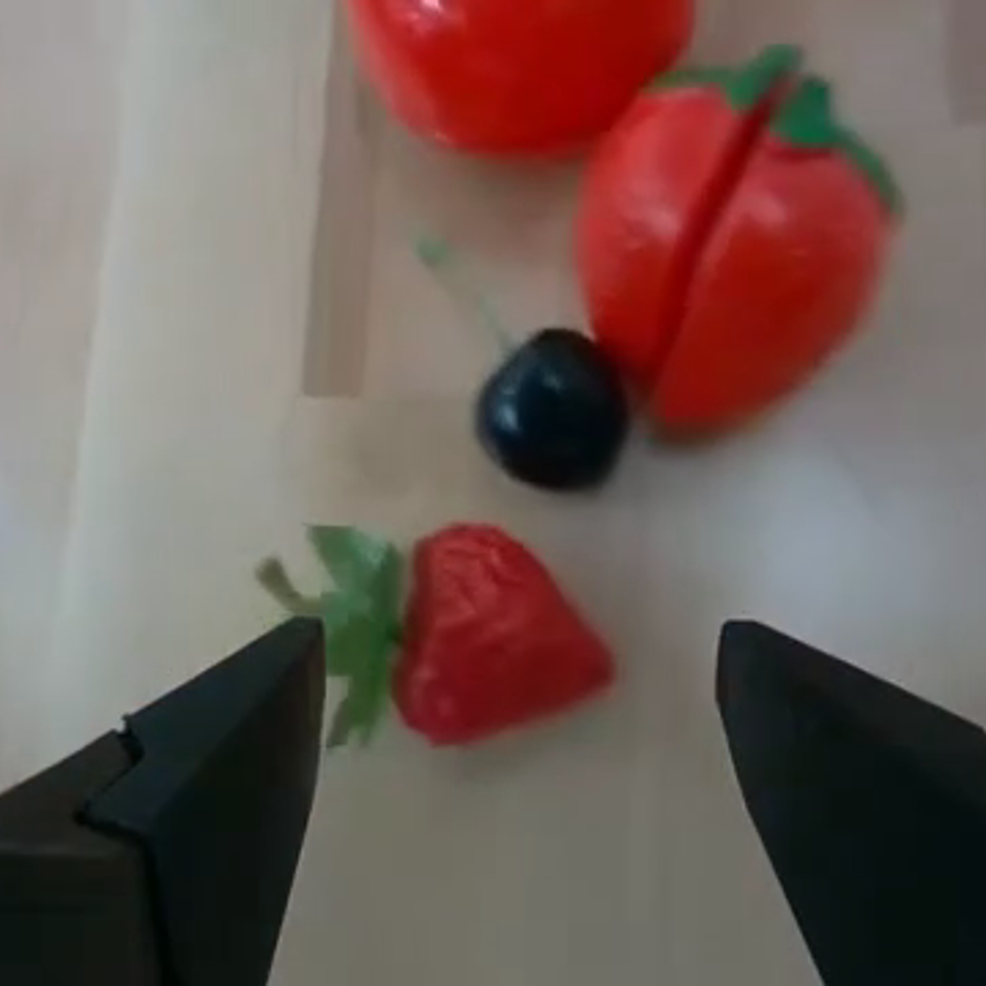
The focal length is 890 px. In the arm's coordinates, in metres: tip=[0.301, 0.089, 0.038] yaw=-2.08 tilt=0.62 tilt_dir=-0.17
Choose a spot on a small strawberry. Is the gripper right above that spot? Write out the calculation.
Small strawberry: pixel (477, 636)
Going straight down, the gripper lands at: (542, 663)
Gap right in the picture: about -0.008 m
Gap up in the picture: about 0.004 m
Picture right, in the arm's axes = (cos(yaw), sin(yaw)) = (cos(-2.08), sin(-2.08)) = (-0.487, -0.873)
Picture up, in the arm's axes = (-sin(yaw), cos(yaw)) = (0.873, -0.487)
Move = gap right * picture right + gap up * picture up = -0.008 * (-0.487, -0.873) + 0.004 * (0.873, -0.487) = (0.007, 0.005) m
Target = tip + move = (0.301, 0.089) + (0.007, 0.005) = (0.308, 0.094) m
Length of the move = sqrt(0.007^2 + 0.005^2) = 0.009 m
Lined up (within 0.02 m)? 0.009 < 0.02, so yes
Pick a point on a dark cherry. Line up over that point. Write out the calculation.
Dark cherry: pixel (551, 412)
Going straight down, the gripper lands at: (542, 663)
Gap right in the picture: about 0.003 m
Gap up in the picture: about 0.036 m
Picture right, in the arm's axes = (cos(yaw), sin(yaw)) = (cos(-2.08), sin(-2.08)) = (-0.487, -0.873)
Picture up, in the arm's axes = (-sin(yaw), cos(yaw)) = (0.873, -0.487)
Move = gap right * picture right + gap up * picture up = 0.003 * (-0.487, -0.873) + 0.036 * (0.873, -0.487) = (0.030, -0.020) m
Target = tip + move = (0.301, 0.089) + (0.030, -0.020) = (0.331, 0.069) m
Length of the move = sqrt(0.030^2 + (-0.020)^2) = 0.036 m
Lined up already (within 0.02 m)? 0.036 >= 0.02, so no
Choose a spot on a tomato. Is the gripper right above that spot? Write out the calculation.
Tomato: pixel (516, 56)
Going straight down, the gripper lands at: (542, 663)
Gap right in the picture: about 0.002 m
Gap up in the picture: about 0.082 m
Picture right, in the arm's axes = (cos(yaw), sin(yaw)) = (cos(-2.08), sin(-2.08)) = (-0.487, -0.873)
Picture up, in the arm's axes = (-sin(yaw), cos(yaw)) = (0.873, -0.487)
Move = gap right * picture right + gap up * picture up = 0.002 * (-0.487, -0.873) + 0.082 * (0.873, -0.487) = (0.071, -0.042) m
Target = tip + move = (0.301, 0.089) + (0.071, -0.042) = (0.372, 0.047) m
Length of the move = sqrt(0.071^2 + (-0.042)^2) = 0.082 m
Lined up (within 0.02 m)? 0.082 >= 0.02, so no
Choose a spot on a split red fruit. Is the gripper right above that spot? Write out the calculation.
Split red fruit: pixel (732, 245)
Going straight down, the gripper lands at: (542, 663)
Gap right in the picture: about 0.029 m
Gap up in the picture: about 0.049 m
Picture right, in the arm's axes = (cos(yaw), sin(yaw)) = (cos(-2.08), sin(-2.08)) = (-0.487, -0.873)
Picture up, in the arm's axes = (-sin(yaw), cos(yaw)) = (0.873, -0.487)
Move = gap right * picture right + gap up * picture up = 0.029 * (-0.487, -0.873) + 0.049 * (0.873, -0.487) = (0.029, -0.049) m
Target = tip + move = (0.301, 0.089) + (0.029, -0.049) = (0.330, 0.040) m
Length of the move = sqrt(0.029^2 + (-0.049)^2) = 0.057 m
Lined up (within 0.02 m)? 0.057 >= 0.02, so no
